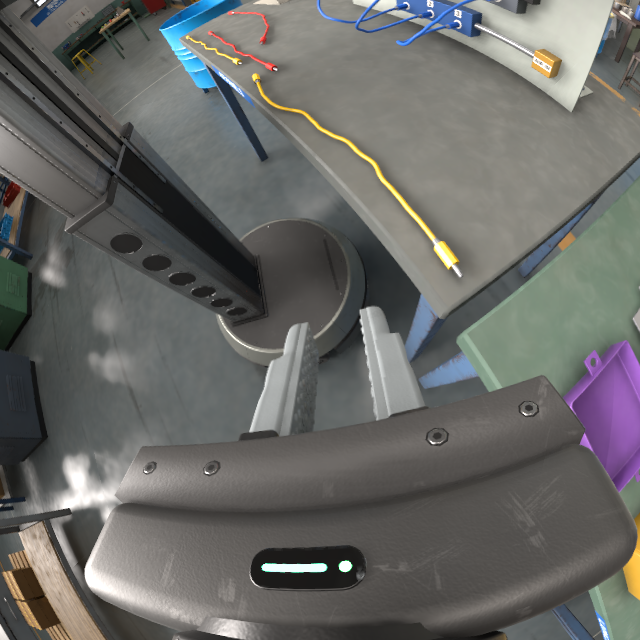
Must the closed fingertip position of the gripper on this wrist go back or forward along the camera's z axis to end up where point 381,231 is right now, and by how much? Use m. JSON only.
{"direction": "forward", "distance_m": 0.183}

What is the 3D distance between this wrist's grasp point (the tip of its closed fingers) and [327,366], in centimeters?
99.6

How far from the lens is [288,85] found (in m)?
0.44

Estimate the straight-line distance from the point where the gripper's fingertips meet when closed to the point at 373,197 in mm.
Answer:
250

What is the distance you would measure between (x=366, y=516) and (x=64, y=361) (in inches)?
88.39

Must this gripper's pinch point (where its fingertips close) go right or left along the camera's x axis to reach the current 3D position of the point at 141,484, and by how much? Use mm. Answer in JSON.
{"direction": "left", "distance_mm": 55}

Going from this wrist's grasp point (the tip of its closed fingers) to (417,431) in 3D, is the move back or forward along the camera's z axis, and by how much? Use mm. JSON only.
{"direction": "back", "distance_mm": 95}

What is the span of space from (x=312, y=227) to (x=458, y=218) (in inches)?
29.25

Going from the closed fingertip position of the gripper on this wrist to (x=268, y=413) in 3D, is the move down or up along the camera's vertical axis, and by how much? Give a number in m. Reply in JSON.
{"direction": "down", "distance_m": 0.024}

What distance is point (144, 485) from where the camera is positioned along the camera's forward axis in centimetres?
6.0

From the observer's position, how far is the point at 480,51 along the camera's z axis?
38.2cm

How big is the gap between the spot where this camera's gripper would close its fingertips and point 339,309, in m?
0.76

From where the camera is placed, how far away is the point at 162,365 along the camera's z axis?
1301 millimetres

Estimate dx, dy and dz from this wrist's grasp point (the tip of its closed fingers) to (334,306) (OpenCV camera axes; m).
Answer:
(0.034, -0.047, 0.765)

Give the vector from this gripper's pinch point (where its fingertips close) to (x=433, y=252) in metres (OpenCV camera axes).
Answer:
(0.113, -0.079, 0.157)

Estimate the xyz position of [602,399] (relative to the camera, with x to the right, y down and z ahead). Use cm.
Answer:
(30.7, 8.6, 22.2)

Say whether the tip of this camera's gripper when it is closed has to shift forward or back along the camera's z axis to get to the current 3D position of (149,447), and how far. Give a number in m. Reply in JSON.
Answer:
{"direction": "back", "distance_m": 0.079}

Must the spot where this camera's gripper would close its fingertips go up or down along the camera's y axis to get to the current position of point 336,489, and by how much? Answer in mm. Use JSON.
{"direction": "down", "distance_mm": 25}

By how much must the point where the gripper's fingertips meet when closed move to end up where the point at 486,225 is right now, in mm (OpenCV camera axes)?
(182, -115, 150)

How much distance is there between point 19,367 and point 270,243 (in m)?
2.12
